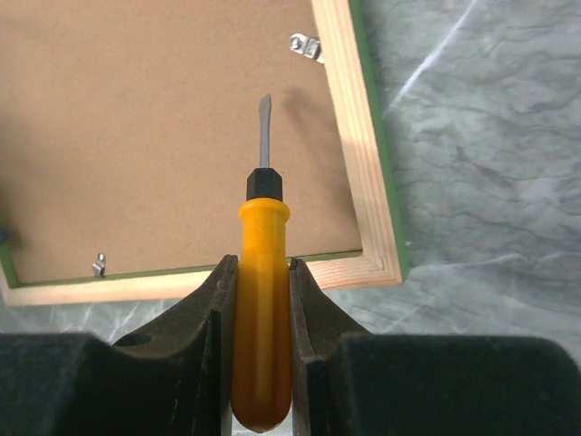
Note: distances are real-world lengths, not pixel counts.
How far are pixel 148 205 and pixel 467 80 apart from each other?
0.610ft

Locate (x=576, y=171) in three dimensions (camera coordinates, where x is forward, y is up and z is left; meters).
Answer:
(0.155, 0.018, -0.111)

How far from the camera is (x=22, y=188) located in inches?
11.61

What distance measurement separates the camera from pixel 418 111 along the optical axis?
174mm

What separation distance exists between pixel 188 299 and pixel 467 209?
0.429ft

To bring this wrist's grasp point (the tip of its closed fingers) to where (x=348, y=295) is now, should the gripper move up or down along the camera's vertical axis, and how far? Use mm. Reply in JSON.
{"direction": "down", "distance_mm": 23}

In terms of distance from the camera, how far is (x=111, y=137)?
0.795 feet

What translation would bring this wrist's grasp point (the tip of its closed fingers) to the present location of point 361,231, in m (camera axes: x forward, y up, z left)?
(0.032, 0.012, -0.042)

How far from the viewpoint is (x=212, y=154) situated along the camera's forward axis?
213mm

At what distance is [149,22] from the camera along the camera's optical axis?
21.2cm

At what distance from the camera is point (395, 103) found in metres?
0.18

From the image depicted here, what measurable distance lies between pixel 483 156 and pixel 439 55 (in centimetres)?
4.6

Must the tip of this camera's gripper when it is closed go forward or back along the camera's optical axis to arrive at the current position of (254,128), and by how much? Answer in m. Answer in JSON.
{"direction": "forward", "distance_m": 0.049}

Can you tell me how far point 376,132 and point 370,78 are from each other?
2.5cm

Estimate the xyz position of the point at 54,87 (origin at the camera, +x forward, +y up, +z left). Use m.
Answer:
(0.256, 0.087, 0.157)

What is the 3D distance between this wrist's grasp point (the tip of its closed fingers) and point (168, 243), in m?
0.11

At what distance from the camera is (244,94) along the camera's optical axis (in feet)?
0.65

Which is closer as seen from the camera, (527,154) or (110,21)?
(527,154)

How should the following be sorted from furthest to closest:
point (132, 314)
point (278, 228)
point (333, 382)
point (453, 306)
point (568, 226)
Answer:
1. point (132, 314)
2. point (453, 306)
3. point (568, 226)
4. point (278, 228)
5. point (333, 382)

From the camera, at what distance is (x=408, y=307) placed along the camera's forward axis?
196 mm

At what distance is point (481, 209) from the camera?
0.566 ft

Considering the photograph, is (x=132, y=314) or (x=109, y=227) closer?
(x=109, y=227)

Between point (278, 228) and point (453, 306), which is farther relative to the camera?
point (453, 306)

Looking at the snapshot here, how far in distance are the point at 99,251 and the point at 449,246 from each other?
0.740 feet

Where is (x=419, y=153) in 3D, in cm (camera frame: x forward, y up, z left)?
(17.8, 2.9, -5.8)

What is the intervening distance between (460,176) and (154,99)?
16.6cm

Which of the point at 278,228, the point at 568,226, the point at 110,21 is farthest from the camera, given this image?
the point at 110,21
